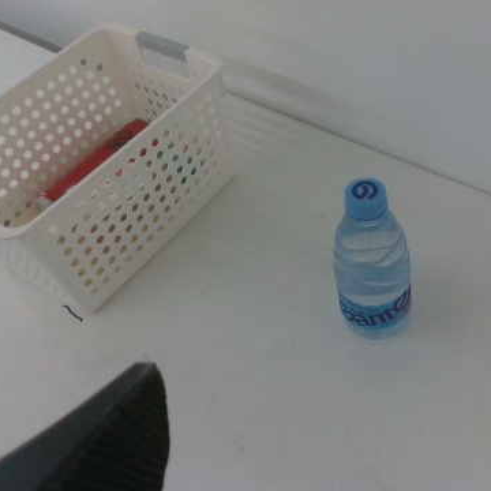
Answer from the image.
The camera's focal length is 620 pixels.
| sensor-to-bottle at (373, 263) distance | 47 centimetres |
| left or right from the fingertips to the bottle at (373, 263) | right |
